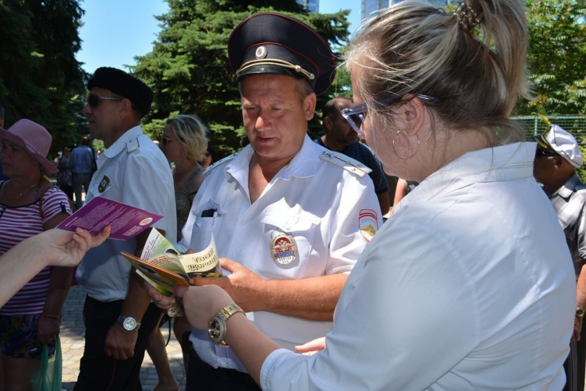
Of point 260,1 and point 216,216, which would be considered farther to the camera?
point 260,1

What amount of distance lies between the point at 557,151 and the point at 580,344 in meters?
1.37

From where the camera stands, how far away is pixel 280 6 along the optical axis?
19625 millimetres

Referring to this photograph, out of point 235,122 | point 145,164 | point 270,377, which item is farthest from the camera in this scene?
point 235,122

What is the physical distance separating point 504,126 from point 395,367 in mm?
644

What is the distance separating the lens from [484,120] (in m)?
1.18

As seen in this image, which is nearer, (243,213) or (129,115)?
(243,213)

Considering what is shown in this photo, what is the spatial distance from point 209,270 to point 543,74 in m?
15.0

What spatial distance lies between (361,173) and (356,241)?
31cm

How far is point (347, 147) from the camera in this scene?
503 cm

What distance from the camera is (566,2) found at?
44.4 ft

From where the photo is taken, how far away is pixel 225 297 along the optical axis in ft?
4.93

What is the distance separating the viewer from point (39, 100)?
582 inches

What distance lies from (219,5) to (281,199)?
19.6 m

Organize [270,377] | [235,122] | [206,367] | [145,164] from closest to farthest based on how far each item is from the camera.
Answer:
[270,377], [206,367], [145,164], [235,122]

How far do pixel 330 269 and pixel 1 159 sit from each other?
2903 mm

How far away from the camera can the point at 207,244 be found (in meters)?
2.14

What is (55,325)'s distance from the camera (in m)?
3.23

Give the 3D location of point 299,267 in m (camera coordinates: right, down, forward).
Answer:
(0.03, 0.29, 1.92)

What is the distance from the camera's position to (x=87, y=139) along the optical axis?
1523cm

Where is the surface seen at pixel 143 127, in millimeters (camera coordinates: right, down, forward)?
(-5900, -2711, 19109)

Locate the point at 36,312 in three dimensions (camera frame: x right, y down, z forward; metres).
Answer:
(-1.75, 0.80, 3.29)
